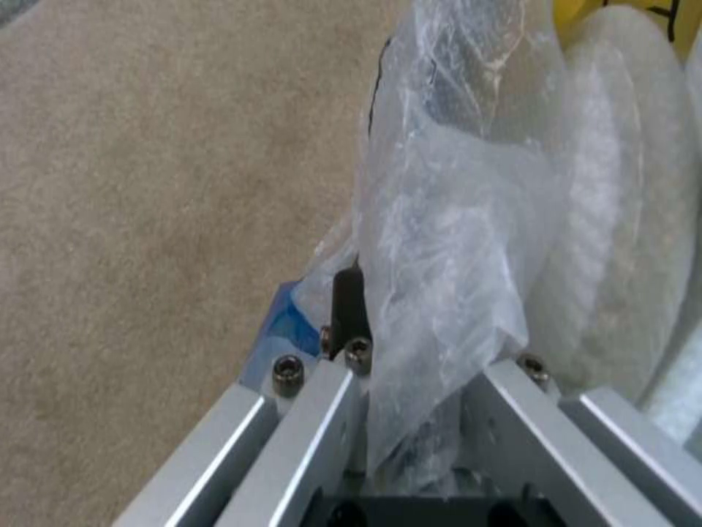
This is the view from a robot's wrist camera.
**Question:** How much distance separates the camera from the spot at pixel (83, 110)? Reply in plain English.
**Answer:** Its depth is about 36.9 cm.

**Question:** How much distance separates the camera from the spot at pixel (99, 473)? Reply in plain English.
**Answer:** Its depth is about 28.0 cm.

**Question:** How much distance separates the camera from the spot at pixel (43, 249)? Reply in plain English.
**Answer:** Its depth is about 32.0 cm.

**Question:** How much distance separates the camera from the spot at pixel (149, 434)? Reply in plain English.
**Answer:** Its depth is about 29.5 cm.

